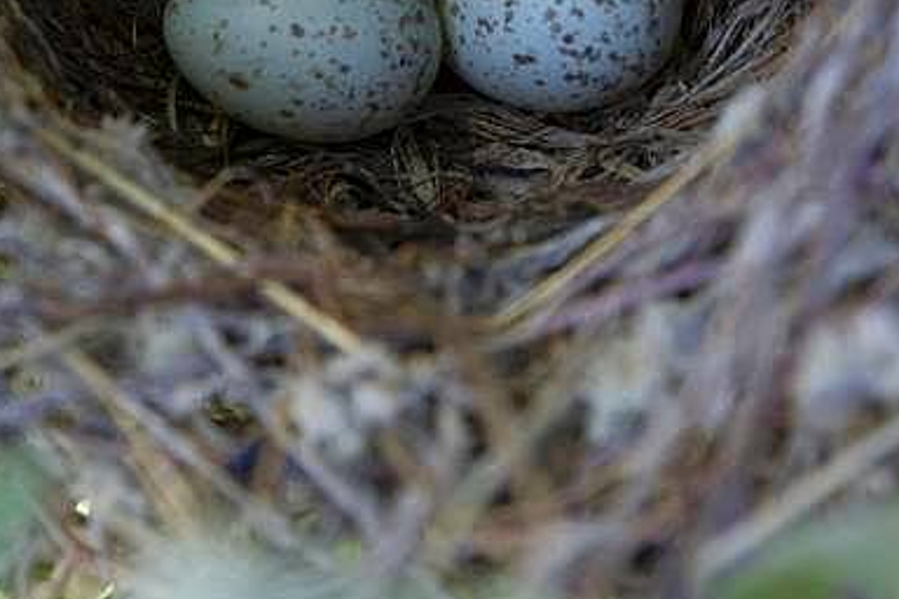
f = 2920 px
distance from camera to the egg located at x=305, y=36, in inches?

roughly 8.4 in

